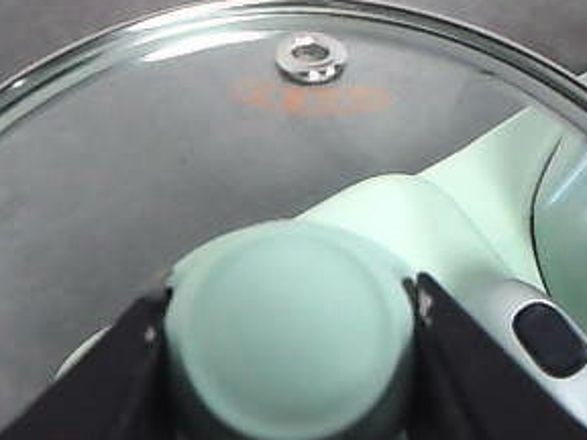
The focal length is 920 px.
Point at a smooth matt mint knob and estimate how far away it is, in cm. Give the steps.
Location: (290, 310)
Opposite edges: (170, 354), (408, 354)
Size in pixels = 408 - 170 = 238 px
True size: about 2.6 cm
Depth = focal length * true size / size in pixels = 920 * 2.6 / 238 = 10.1 cm
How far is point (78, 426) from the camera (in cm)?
8.5
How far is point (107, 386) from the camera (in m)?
0.092
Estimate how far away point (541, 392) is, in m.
0.089
